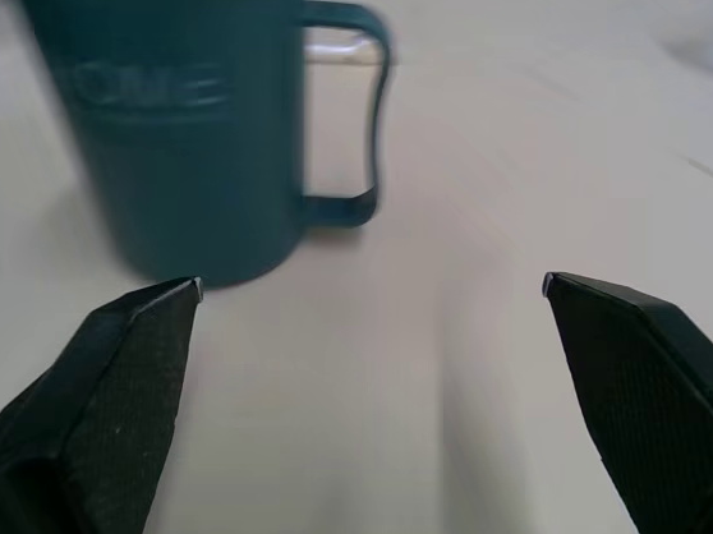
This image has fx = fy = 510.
The distance from the camera to the spot at (390,374) comes out to 15.0 cm.
Ranking the spot at (302,221) and the spot at (644,470) by depth, the farther comes out as the spot at (302,221).
The camera sees the spot at (288,226) at a depth of 17.3 cm.
